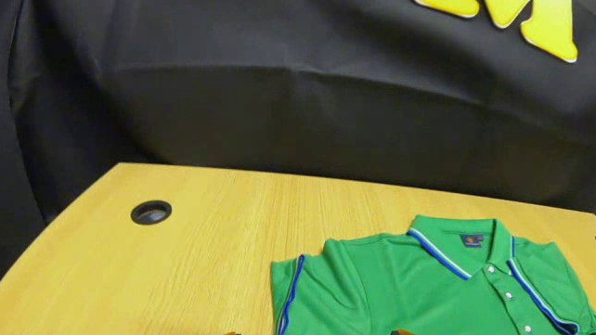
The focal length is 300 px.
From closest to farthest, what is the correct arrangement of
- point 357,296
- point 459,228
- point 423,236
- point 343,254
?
1. point 357,296
2. point 343,254
3. point 423,236
4. point 459,228

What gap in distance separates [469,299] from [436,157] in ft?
0.923

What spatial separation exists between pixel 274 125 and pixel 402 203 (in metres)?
0.230

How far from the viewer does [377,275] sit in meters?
0.258

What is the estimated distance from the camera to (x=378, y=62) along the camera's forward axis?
0.394 m

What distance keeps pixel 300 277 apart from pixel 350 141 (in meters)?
0.263

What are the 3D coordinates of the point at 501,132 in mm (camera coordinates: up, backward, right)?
(84, -412, 335)

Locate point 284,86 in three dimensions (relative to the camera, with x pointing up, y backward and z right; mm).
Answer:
(133, -415, -21)

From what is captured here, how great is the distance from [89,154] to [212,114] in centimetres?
26.1

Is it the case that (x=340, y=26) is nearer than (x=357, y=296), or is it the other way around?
(x=357, y=296)

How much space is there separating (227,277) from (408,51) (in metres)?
0.401

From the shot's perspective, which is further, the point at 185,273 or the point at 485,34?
the point at 485,34

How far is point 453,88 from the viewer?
39.5cm

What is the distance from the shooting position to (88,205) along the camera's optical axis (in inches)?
12.81

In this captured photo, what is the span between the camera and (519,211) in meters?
0.430

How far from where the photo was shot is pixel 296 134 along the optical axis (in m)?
0.445

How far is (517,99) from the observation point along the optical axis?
1.258ft

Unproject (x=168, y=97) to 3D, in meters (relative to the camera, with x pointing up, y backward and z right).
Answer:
(0.128, -0.417, -0.197)

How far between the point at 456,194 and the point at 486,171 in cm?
7.7

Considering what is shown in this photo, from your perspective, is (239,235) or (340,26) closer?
(239,235)

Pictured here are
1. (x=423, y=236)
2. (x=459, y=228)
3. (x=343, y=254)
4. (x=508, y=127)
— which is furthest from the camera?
(x=508, y=127)

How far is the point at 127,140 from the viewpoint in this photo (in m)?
0.449

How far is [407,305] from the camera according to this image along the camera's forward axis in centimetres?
22.0
